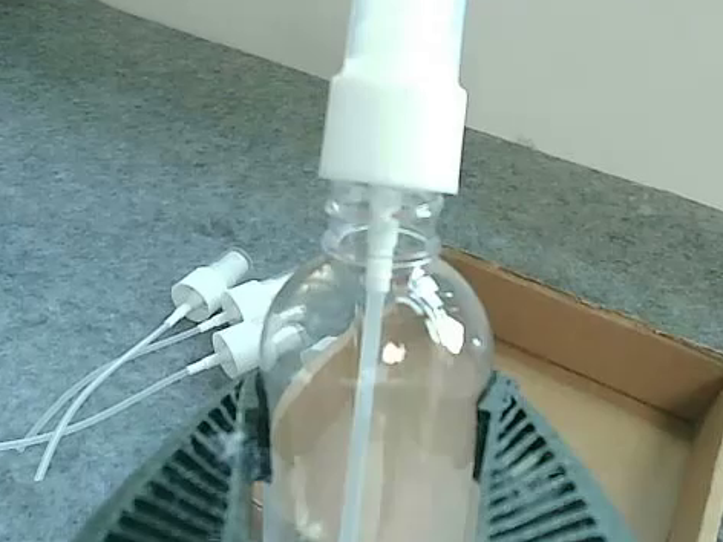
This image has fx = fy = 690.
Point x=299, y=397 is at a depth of 11 cm.
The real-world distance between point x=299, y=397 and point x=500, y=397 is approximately 3 cm.
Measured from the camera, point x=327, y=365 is 11 cm away.
